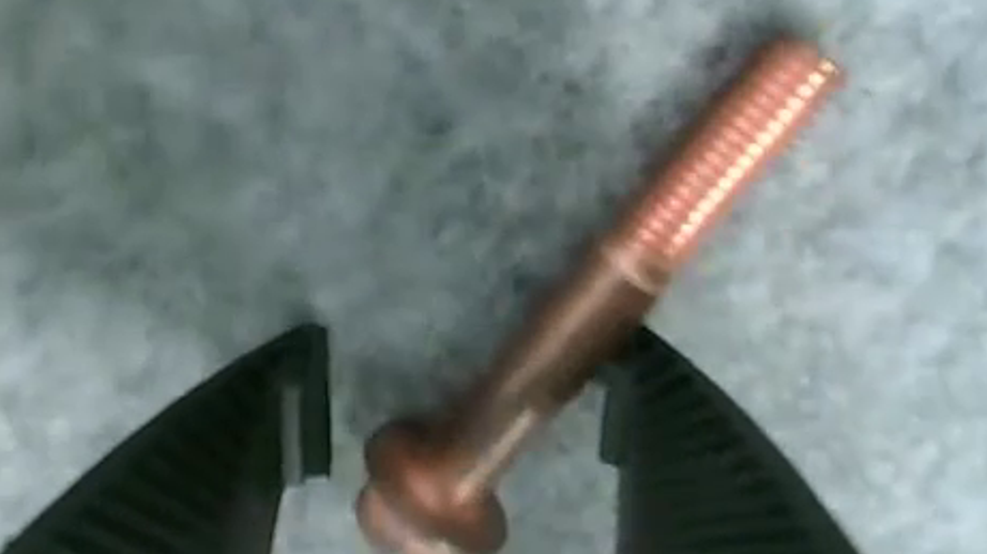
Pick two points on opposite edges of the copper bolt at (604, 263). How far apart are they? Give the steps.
Physical size ≈ 7.5 cm
Endpoints: (394, 551), (762, 49)
Size in pixels = √((762 − 394)² + (551 − 49)²) = 622 px
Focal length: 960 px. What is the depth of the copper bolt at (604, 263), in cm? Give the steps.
Distance from the camera = focal length × physical size ÷ size in pixels = 960 × 7.5 ÷ 622 = 11.6 cm
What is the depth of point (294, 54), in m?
0.103
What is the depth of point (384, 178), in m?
0.111
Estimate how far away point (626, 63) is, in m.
0.105
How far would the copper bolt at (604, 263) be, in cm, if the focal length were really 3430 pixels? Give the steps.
Distance from the camera = focal length × physical size ÷ size in pixels = 3430 × 7.5 ÷ 622 = 41.4 cm
